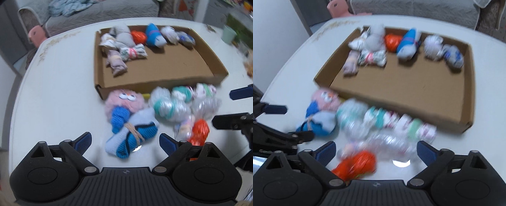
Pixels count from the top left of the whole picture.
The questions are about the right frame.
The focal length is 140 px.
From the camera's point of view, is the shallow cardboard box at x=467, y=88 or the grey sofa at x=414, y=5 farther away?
The grey sofa

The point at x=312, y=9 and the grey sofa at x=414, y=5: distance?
67.8 inches

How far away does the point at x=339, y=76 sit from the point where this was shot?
13.1 inches

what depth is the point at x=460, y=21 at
32.9 inches

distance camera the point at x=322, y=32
20.7 inches

